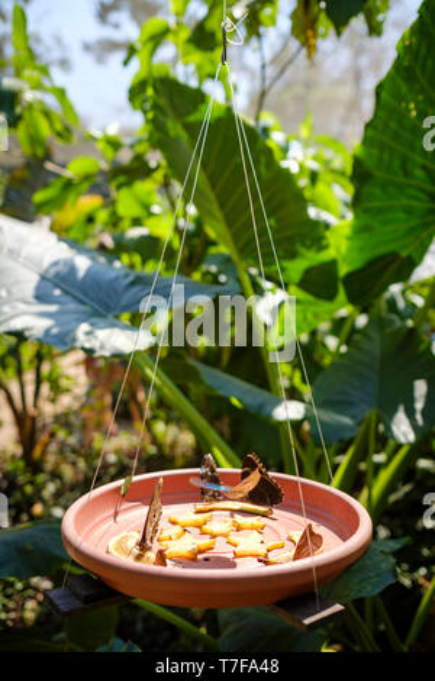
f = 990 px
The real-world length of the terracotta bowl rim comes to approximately 30.8cm.
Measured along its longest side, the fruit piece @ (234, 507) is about 9.1cm.
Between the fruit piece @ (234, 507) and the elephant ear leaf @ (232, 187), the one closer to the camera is the fruit piece.
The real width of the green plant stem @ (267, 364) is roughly 2.0cm.
